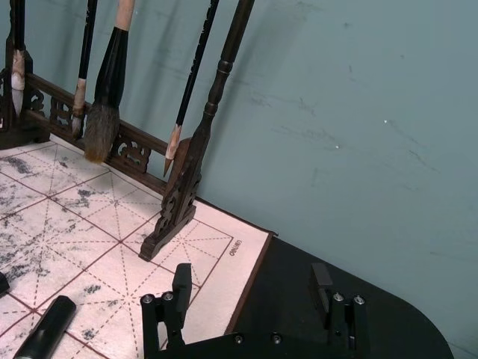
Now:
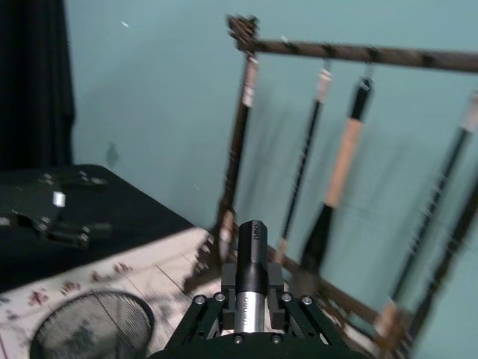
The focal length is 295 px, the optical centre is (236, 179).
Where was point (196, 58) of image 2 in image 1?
out of view
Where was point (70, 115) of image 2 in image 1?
out of view
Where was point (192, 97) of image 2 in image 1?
out of view
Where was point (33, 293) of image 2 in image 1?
out of view
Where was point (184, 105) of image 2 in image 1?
out of view
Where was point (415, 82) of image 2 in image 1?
out of view
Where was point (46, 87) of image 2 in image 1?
out of view
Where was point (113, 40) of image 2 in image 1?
out of view
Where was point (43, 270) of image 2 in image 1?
out of view
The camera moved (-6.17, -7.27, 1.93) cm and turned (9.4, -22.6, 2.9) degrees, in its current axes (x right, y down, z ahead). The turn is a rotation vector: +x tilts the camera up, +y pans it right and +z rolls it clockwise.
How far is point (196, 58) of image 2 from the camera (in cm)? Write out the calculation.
Match in image 1: out of view, so can't triangulate
Estimated depth ≈ 51.2 cm
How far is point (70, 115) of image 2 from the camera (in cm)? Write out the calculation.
Match in image 1: out of view, so can't triangulate
Estimated depth ≈ 82.1 cm
